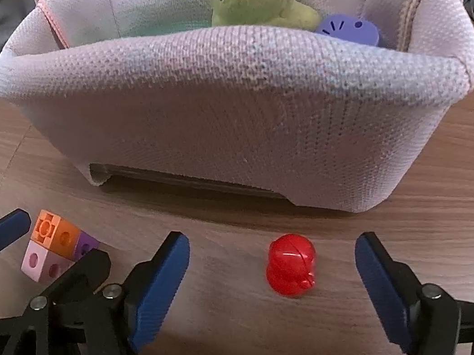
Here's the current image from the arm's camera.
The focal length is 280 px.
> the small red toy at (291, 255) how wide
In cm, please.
2.0 cm
